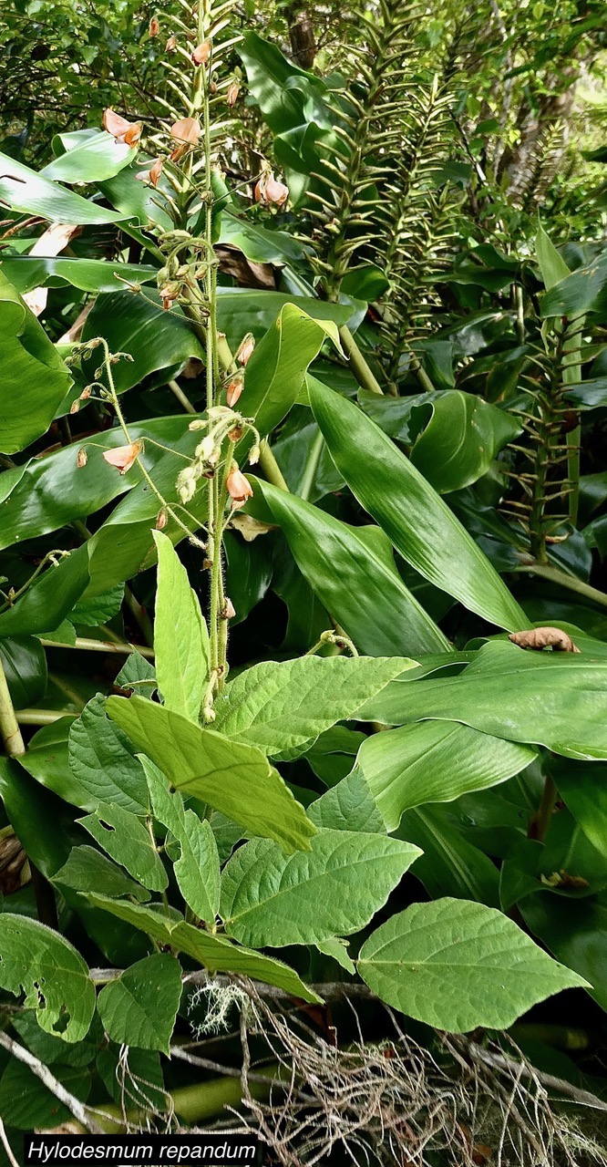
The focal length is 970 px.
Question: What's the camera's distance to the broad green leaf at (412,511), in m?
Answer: The broad green leaf at (412,511) is at a depth of 0.65 m.

